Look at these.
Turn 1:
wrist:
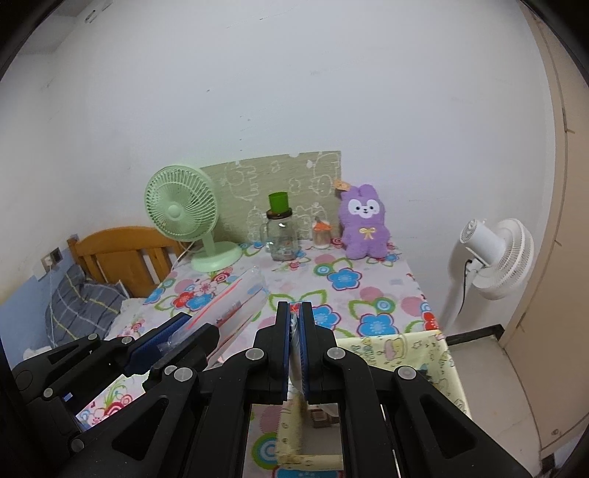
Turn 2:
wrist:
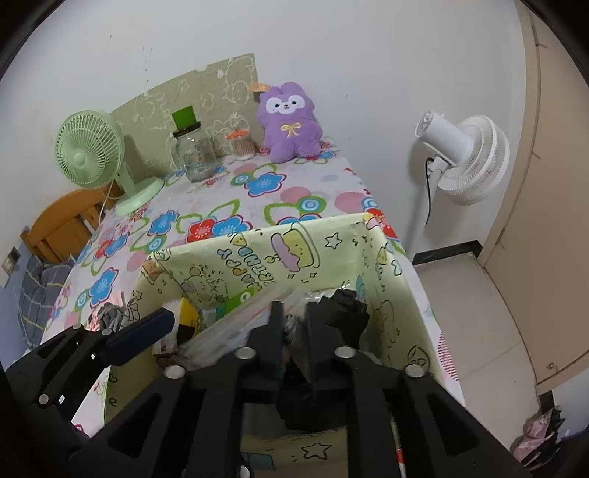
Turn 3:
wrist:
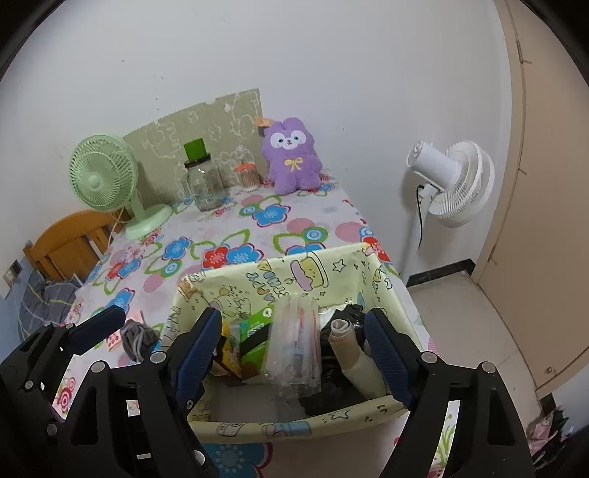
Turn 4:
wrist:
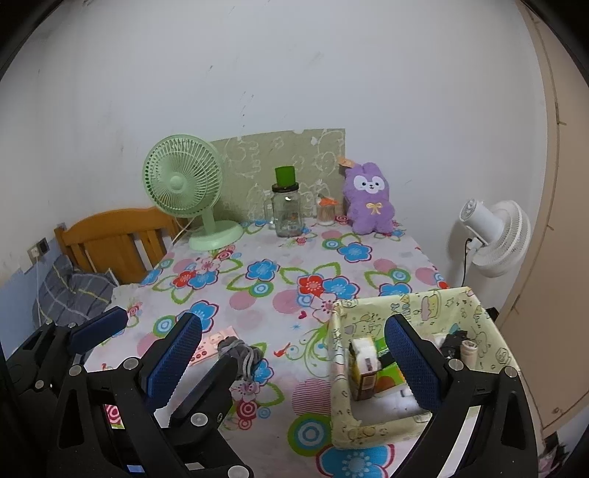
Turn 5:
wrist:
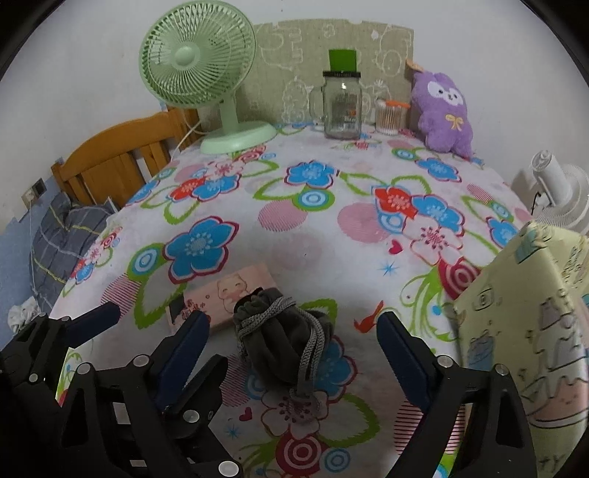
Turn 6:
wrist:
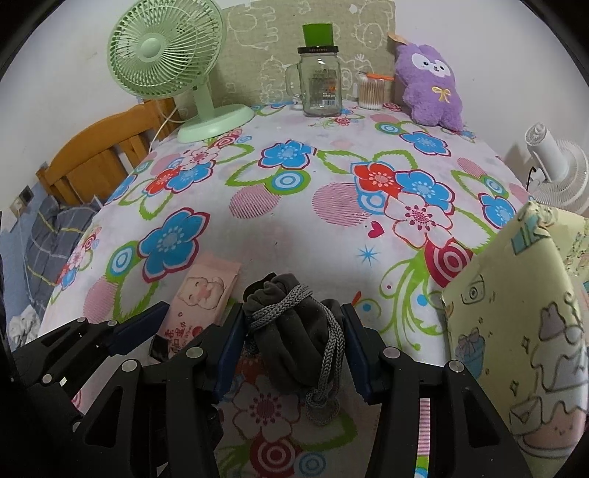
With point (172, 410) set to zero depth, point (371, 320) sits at 8.9 centimeters.
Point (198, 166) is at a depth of 29.4 centimeters.
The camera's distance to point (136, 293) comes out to 16.8 centimeters.
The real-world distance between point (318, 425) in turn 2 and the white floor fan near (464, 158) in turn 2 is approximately 65.1 centimeters.
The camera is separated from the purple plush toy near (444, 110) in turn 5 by 31.0 centimeters.
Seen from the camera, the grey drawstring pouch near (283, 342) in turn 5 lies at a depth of 11.3 centimeters.
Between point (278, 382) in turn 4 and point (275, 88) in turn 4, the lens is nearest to point (278, 382) in turn 4.
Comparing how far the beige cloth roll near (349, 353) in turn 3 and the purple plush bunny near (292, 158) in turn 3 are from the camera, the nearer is the beige cloth roll.
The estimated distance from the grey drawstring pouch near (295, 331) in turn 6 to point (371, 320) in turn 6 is 6.3 centimeters.
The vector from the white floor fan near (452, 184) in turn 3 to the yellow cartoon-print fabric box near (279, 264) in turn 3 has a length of 59.6 centimeters.
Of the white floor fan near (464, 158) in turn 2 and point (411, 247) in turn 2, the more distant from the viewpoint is point (411, 247) in turn 2.
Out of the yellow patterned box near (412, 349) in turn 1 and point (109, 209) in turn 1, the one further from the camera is point (109, 209) in turn 1.
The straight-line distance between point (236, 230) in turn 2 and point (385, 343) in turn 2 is 26.7 centimeters.
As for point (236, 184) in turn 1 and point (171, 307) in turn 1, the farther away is point (236, 184) in turn 1.
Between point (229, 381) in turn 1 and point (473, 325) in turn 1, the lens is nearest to point (229, 381) in turn 1.
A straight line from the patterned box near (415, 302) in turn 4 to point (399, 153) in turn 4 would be 55.9 centimeters long.
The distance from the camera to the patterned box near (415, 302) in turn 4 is 24.3 centimeters.
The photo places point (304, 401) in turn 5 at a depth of 11.5 centimeters.
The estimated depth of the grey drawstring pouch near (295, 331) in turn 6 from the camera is 9.7 centimeters.
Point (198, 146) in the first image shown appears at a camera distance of 63.8 centimeters.
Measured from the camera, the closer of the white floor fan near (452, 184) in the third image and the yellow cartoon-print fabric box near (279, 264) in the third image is the yellow cartoon-print fabric box.
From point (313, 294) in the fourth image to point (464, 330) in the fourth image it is 26.7 centimeters.
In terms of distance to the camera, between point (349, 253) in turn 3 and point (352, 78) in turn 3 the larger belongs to point (352, 78) in turn 3.
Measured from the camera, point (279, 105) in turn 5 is 47.6 centimeters away.
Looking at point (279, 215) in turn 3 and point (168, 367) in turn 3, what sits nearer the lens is point (168, 367) in turn 3.
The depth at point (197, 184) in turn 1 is 48.5 centimeters.
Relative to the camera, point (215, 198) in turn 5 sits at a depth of 28.1 centimeters.
